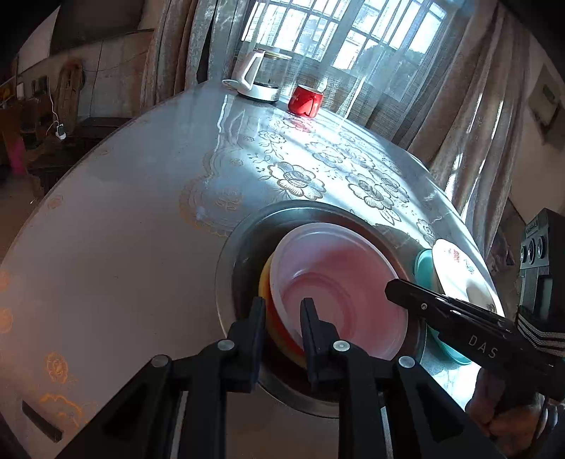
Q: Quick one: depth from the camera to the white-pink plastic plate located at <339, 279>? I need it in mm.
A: 191 millimeters
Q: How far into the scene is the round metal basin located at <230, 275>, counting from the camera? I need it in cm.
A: 12.8 centimeters
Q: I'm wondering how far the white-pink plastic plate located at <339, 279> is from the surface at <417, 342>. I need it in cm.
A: 9.1 centimeters
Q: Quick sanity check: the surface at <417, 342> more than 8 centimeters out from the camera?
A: yes
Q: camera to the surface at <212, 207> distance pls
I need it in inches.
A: 9.0 inches
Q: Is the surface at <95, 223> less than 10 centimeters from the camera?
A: no
